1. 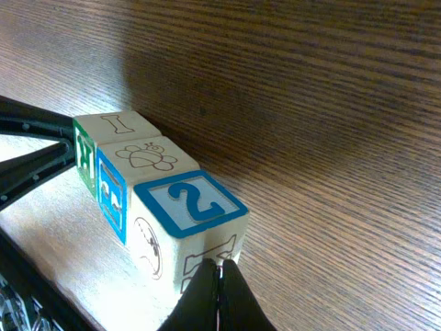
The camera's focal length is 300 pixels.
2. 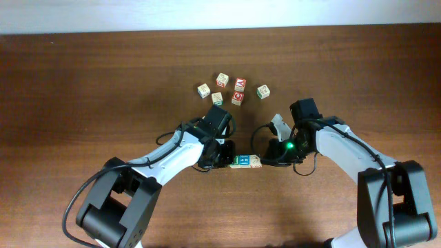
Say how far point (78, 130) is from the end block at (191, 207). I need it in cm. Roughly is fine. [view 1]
7 centimetres
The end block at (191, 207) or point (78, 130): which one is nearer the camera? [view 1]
the end block at (191, 207)
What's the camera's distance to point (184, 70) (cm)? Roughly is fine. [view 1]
13 centimetres
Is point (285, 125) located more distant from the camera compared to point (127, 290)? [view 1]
nope
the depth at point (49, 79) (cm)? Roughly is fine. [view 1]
19 centimetres
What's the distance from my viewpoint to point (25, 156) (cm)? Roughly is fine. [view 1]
14 centimetres
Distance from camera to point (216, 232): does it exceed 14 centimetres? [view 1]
nope
